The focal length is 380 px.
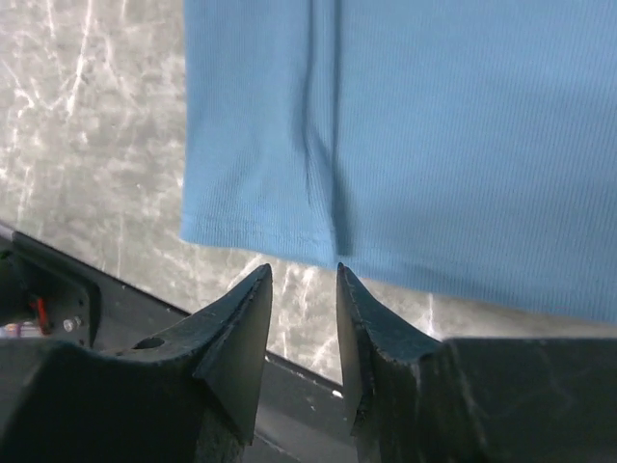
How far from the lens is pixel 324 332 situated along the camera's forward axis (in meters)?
0.22

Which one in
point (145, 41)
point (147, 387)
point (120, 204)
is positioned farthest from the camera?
point (120, 204)

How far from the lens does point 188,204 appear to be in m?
0.25

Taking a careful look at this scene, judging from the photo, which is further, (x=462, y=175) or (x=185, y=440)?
(x=462, y=175)

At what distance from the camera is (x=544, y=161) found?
0.16 meters

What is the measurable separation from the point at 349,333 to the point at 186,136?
18.8 cm

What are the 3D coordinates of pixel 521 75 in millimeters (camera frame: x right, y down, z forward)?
(84, -63, 154)

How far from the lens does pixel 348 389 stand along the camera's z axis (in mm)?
97

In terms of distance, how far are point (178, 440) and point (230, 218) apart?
18.1 cm

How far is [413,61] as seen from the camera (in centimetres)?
17.0

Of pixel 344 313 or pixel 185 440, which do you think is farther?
pixel 344 313

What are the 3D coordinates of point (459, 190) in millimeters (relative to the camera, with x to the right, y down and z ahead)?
(66, -18, 174)

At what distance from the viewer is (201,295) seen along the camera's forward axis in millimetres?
262

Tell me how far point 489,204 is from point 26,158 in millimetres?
356

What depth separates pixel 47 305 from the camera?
1.082 feet

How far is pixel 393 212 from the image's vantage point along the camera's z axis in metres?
0.19

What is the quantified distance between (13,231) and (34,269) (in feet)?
0.18

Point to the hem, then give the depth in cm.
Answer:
(289, 241), 22.1 cm
